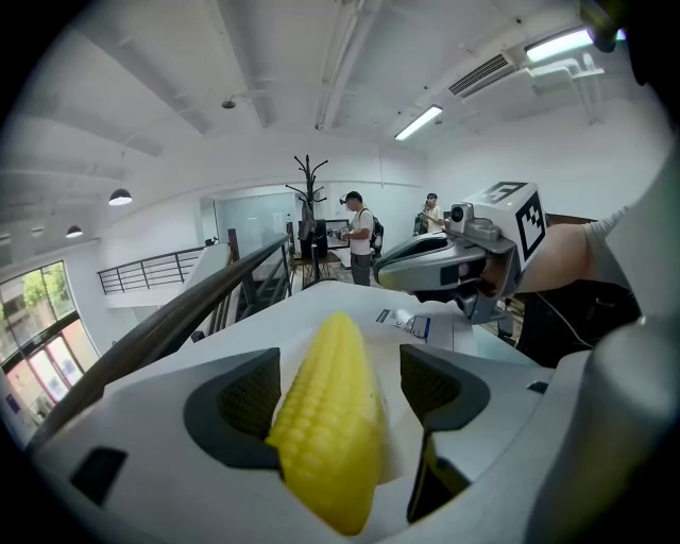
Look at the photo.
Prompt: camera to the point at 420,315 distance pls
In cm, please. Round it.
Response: 21 cm

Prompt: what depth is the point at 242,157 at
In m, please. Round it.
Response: 2.81 m

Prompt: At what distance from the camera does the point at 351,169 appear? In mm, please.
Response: 3378 mm

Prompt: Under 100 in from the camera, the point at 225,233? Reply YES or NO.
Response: NO

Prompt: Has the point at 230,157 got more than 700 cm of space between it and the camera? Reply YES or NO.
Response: NO

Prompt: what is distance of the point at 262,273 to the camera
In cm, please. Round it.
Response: 391 cm

